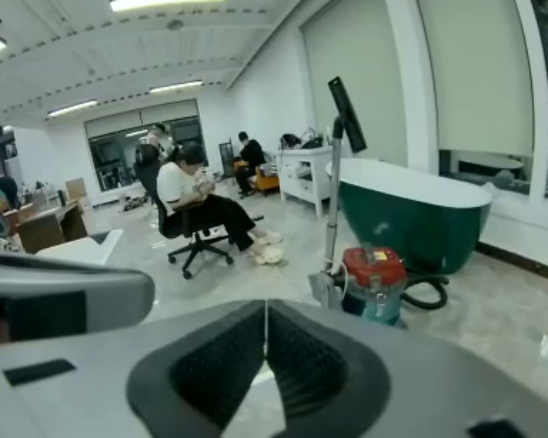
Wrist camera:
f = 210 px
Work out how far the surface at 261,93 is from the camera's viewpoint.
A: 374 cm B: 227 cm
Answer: A
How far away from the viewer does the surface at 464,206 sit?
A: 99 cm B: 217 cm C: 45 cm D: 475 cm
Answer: A
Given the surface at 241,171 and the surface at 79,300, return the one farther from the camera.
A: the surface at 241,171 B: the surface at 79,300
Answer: A
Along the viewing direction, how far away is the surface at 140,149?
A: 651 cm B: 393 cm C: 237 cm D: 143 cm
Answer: D
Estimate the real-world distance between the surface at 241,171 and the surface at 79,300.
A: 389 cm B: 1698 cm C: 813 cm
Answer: A
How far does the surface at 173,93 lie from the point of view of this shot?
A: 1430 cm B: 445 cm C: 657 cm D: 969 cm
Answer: B
